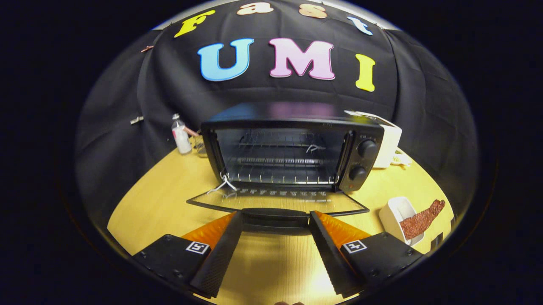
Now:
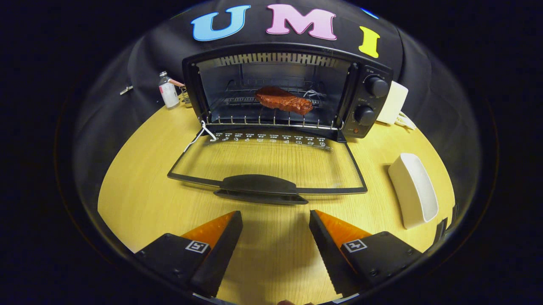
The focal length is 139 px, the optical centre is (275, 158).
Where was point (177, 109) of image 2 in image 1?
[190, 156]
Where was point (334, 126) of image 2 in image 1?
[331, 180]
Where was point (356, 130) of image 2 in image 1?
[351, 186]
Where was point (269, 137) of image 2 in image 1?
[279, 193]
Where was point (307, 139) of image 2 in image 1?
[310, 193]
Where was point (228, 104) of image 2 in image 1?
[241, 163]
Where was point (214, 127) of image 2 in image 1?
[233, 183]
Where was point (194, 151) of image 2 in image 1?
[214, 205]
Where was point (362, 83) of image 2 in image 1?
[356, 149]
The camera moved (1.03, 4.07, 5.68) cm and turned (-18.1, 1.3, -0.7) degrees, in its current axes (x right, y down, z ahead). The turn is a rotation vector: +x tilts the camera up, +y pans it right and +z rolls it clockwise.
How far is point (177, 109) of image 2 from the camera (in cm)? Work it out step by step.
In image 1: (190, 156)
Lens distortion: too large to triangulate
Depth: about 37.1 cm
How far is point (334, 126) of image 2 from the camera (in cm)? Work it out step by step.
In image 1: (331, 180)
Lens distortion: too large to triangulate
Depth: about 22.0 cm
